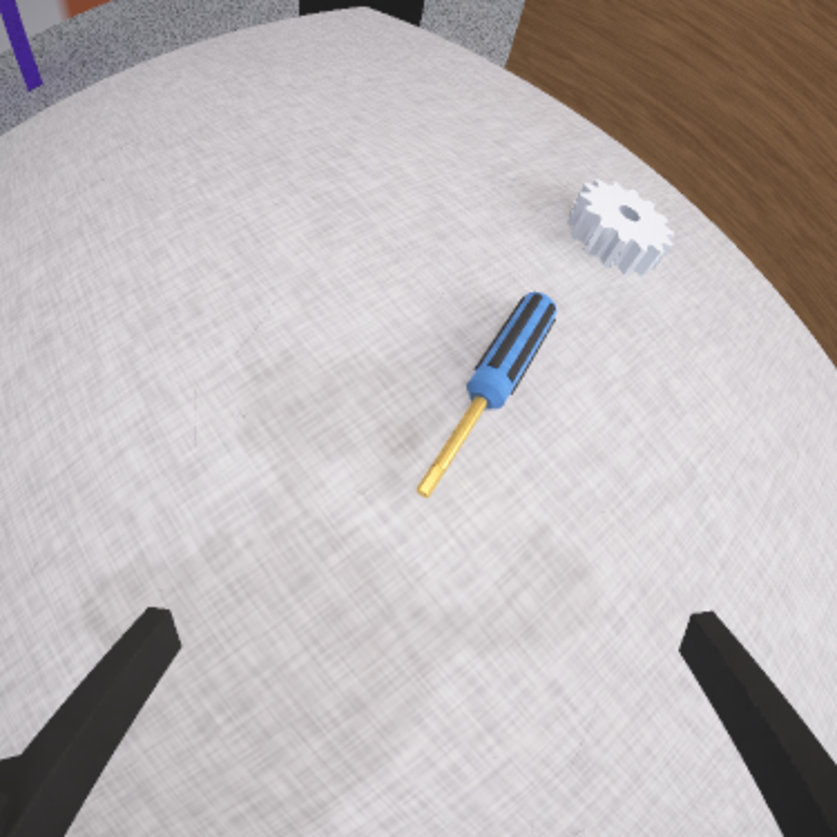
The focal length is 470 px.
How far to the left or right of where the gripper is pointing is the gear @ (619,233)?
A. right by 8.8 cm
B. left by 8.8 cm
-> A
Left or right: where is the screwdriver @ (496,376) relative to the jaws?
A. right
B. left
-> A
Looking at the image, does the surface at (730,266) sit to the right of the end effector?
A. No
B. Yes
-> B
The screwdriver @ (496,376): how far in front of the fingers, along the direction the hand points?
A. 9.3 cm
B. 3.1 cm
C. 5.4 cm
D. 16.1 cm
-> A
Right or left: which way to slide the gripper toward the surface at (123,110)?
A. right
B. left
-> B
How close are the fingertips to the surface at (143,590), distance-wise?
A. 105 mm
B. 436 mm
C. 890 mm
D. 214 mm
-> A
